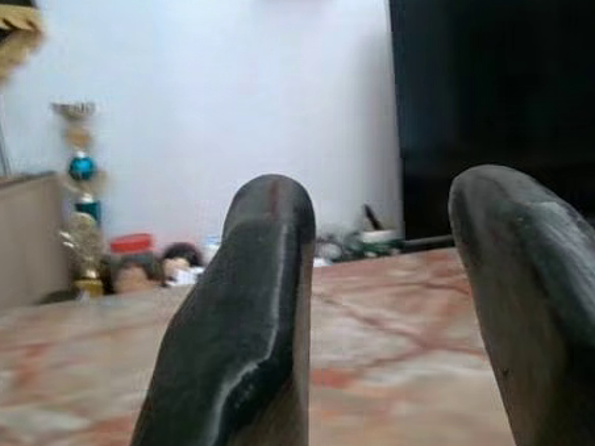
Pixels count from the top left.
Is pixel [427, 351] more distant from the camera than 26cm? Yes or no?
Yes.

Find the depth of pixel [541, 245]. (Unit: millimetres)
Close to 66mm.

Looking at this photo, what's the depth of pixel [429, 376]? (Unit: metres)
Estimated at 0.505m.

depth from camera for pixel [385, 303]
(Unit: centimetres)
The depth is 70.5cm.

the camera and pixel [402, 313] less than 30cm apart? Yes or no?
No.

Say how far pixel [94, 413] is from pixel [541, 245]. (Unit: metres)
Looks like 0.523m.

